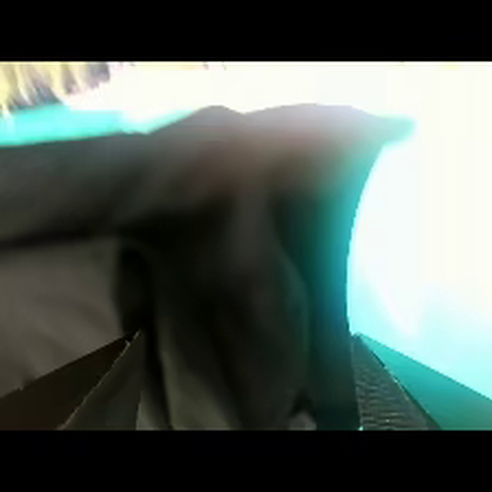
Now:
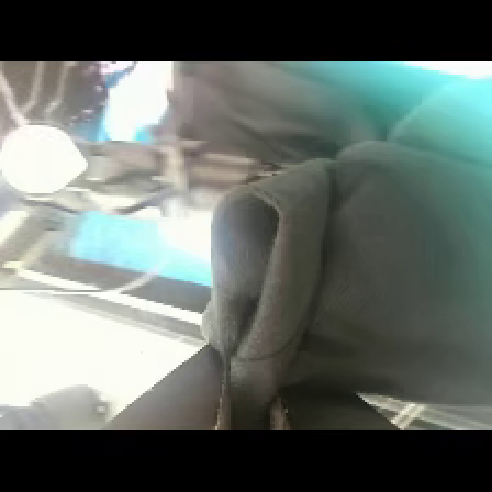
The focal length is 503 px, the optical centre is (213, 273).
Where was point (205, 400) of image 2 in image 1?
on the gripper
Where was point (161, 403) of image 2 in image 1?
on the gripper
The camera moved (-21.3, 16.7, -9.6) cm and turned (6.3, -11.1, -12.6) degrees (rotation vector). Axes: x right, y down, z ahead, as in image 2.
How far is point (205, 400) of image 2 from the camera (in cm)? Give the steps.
Match in image 1: it moves with the camera, so can't triangulate
Depth: about 11.3 cm
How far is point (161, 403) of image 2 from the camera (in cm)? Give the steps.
Match in image 1: it moves with the camera, so can't triangulate
Depth: about 11.2 cm
